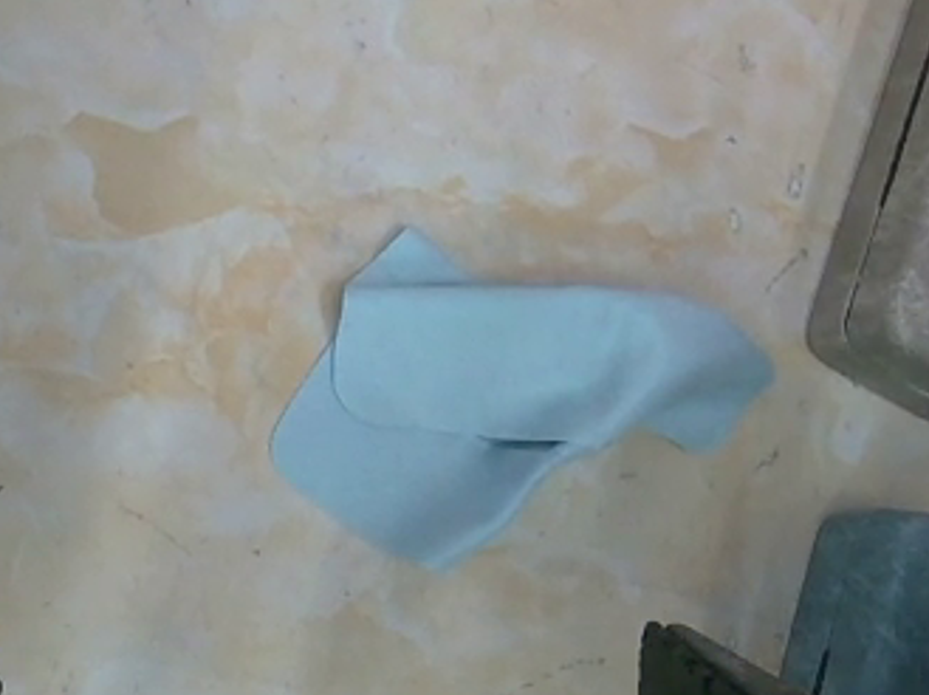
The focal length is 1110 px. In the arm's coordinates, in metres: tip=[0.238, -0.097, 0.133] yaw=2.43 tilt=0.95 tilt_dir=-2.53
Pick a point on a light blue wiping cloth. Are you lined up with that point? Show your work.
Light blue wiping cloth: pixel (456, 391)
Where the gripper would land if lowered vertically: (163, 614)
Error right in the picture ≈ 0.073 m
Error up in the picture ≈ 0.055 m
Picture right, in the arm's axes = (cos(yaw), sin(yaw)) = (cos(2.43), sin(2.43)) = (-0.757, 0.653)
Picture up, in the arm's axes = (-sin(yaw), cos(yaw)) = (-0.653, -0.757)
Move = error right * picture right + error up * picture up = 0.073 * (-0.757, 0.653) + 0.055 * (-0.653, -0.757) = (-0.091, 0.006) m
New position = tip + move = (0.238, -0.097) + (-0.091, 0.006) = (0.147, -0.091) m
Distance to move = sqrt((-0.091)^2 + 0.006^2) = 0.091 m
Lined up (within 0.02 m)? 0.091 >= 0.02, so no
